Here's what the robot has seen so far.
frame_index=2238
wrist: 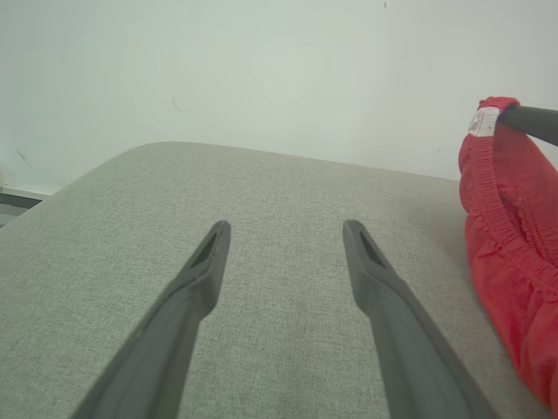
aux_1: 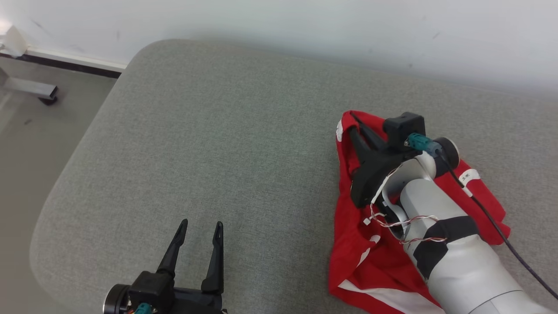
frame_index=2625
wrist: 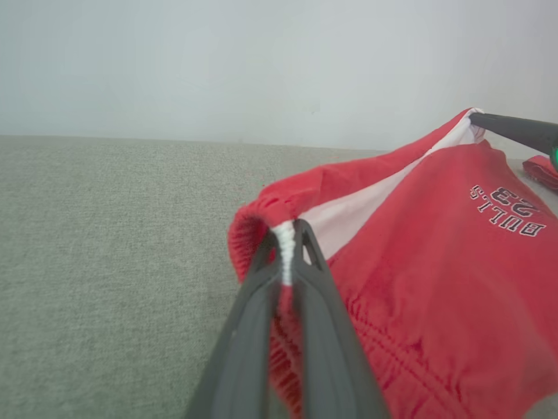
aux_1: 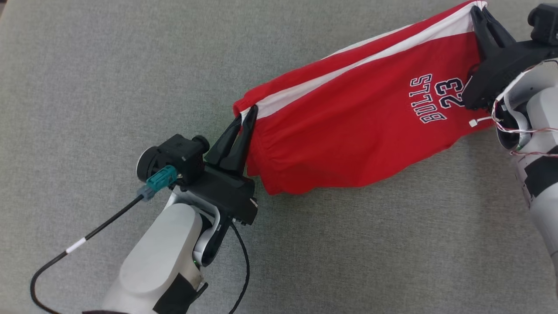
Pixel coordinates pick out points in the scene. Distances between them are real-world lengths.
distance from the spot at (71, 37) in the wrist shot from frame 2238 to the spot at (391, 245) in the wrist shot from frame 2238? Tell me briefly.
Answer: It's about 76.4 cm.
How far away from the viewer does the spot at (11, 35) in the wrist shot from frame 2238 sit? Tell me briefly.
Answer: The depth is 61.1 cm.
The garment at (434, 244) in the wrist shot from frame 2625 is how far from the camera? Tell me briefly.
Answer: Its depth is about 18.7 cm.
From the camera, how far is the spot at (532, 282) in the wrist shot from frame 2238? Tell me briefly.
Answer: 19.3 cm from the camera.
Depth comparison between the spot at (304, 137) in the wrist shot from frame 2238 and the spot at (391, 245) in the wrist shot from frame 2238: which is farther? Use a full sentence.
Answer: The spot at (304, 137) in the wrist shot from frame 2238 is more distant.
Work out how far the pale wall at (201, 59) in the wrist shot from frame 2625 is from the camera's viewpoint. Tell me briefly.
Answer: Its depth is about 39.0 cm.
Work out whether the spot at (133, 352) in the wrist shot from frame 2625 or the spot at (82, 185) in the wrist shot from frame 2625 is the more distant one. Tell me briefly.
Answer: the spot at (82, 185) in the wrist shot from frame 2625
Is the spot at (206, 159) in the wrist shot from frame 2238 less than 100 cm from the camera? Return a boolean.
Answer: true
